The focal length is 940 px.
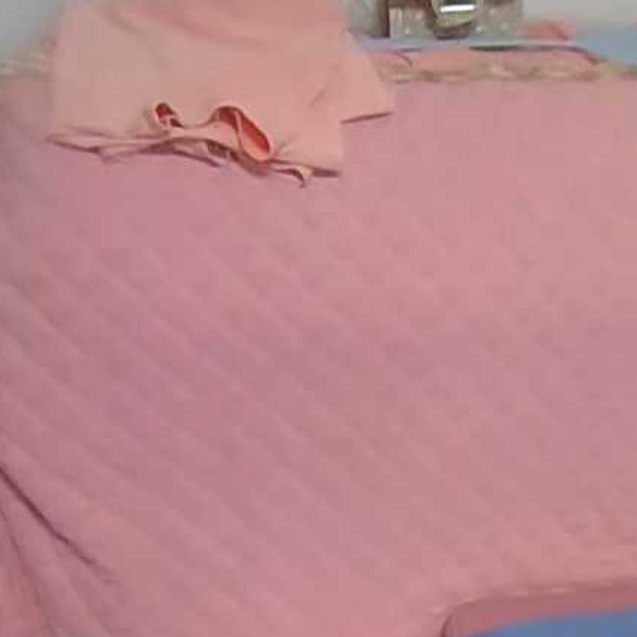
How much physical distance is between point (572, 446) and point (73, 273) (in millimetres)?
513

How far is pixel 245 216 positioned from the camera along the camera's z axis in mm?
775

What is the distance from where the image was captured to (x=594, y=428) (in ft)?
3.079

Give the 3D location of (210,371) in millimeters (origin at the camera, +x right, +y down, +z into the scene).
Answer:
(-94, 46, 813)

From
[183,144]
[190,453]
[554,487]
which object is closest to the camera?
[183,144]

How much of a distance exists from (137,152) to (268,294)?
15.7cm

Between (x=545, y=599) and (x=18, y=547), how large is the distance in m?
0.547

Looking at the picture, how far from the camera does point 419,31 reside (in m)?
0.912

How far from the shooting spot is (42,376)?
31.16 inches

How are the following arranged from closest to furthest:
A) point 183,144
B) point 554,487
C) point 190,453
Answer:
1. point 183,144
2. point 190,453
3. point 554,487

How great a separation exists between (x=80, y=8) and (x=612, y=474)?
692 millimetres

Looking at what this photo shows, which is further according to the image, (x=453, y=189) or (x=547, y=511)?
(x=547, y=511)

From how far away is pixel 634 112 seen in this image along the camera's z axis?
87.1 centimetres

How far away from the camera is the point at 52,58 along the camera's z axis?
79.1cm

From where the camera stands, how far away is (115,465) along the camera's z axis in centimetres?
84.3

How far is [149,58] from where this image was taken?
0.812 metres

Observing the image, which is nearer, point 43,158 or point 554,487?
point 43,158

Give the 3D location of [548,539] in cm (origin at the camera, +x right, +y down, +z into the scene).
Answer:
(24.1, 23.2, 98.2)

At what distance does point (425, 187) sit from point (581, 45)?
262mm

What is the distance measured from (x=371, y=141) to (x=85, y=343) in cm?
29.6

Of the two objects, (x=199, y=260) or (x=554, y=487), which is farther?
(x=554, y=487)

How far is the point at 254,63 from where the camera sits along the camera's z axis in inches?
31.61

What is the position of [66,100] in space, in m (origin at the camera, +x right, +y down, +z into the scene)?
(-0.209, -0.180, 0.777)
